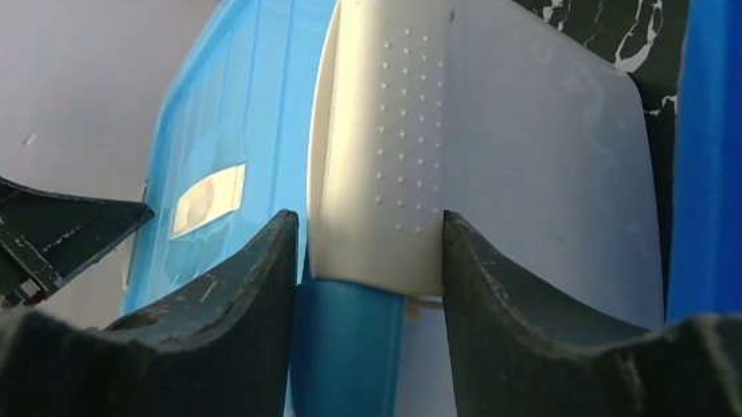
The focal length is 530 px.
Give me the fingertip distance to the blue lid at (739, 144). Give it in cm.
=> 11.4 centimetres
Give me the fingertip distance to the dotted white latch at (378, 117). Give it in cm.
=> 3.4 centimetres
